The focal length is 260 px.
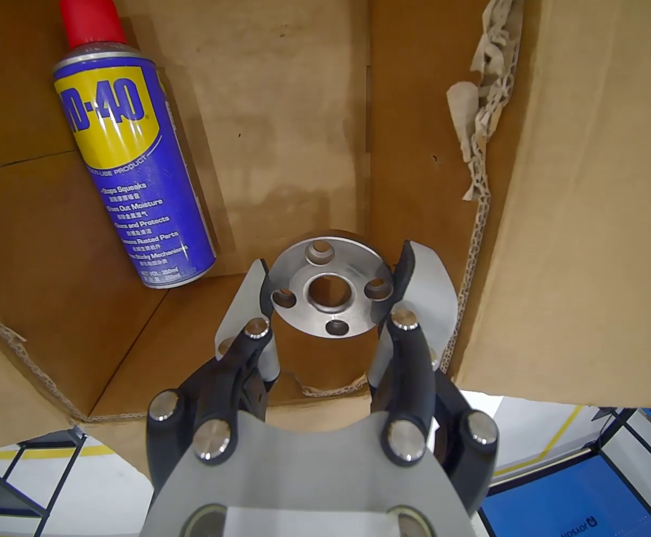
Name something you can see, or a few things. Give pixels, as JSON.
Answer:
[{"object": "round metal flange", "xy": [335, 310]}]

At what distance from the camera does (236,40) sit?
17.8cm

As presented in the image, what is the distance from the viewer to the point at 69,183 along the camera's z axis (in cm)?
15.0

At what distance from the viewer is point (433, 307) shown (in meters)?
0.09

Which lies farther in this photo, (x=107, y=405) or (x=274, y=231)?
(x=274, y=231)

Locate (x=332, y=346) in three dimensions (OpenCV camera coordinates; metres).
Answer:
(0.003, 0.055, 0.183)

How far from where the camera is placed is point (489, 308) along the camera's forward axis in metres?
0.13

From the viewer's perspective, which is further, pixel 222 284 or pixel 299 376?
pixel 222 284

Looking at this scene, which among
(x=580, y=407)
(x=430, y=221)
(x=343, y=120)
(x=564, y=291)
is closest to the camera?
(x=564, y=291)

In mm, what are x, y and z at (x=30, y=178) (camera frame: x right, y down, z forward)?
(-161, -49, 123)

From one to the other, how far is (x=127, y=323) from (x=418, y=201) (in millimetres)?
234

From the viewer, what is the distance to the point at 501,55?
8.7 centimetres

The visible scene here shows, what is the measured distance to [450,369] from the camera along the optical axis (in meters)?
0.16

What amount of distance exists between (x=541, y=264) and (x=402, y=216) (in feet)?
0.30

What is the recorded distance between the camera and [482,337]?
0.445ft

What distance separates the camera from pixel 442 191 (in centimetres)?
13.3

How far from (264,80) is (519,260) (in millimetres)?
213

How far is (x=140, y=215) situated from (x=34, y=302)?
78 mm
